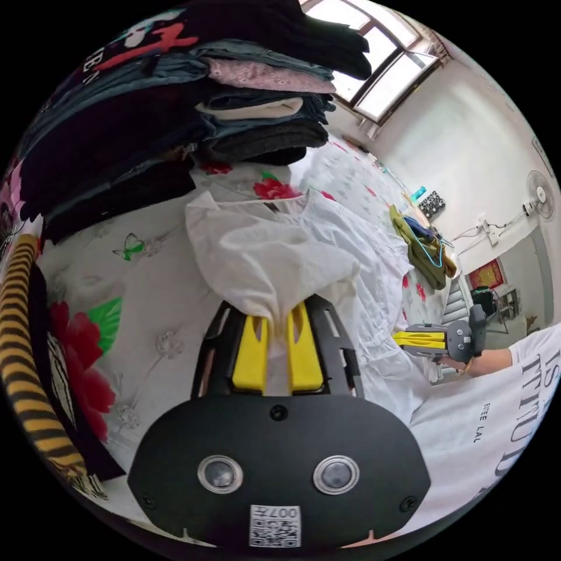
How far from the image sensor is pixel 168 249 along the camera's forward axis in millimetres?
225

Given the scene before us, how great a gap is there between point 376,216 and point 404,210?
2.370ft

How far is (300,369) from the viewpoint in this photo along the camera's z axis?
0.220 feet

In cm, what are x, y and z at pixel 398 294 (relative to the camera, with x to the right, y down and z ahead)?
(32.6, 2.6, 39.6)

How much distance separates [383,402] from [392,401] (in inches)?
1.37

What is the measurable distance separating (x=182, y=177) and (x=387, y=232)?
0.718 m

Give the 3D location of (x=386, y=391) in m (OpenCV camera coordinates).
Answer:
(0.218, 0.220, 0.260)

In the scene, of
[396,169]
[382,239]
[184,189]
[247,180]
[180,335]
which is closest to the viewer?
[180,335]

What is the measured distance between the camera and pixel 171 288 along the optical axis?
20.6 cm

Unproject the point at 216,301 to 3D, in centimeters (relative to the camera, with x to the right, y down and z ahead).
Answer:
(-9.5, 2.3, 22.6)

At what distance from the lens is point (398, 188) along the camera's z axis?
54.61 inches

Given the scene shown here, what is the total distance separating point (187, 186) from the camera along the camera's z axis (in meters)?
0.270

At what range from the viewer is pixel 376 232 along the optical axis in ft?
1.689

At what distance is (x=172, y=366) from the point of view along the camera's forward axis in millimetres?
169

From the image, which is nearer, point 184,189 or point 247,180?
point 184,189

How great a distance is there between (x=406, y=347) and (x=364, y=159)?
183.7cm

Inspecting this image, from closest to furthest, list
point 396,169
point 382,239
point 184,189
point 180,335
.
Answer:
1. point 180,335
2. point 184,189
3. point 382,239
4. point 396,169

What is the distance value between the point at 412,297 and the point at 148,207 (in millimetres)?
780

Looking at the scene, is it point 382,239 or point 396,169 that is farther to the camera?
point 396,169

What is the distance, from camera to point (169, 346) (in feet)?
0.579

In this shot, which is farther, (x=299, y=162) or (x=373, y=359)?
(x=299, y=162)

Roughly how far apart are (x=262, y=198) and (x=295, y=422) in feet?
1.336

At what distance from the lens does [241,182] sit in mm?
361
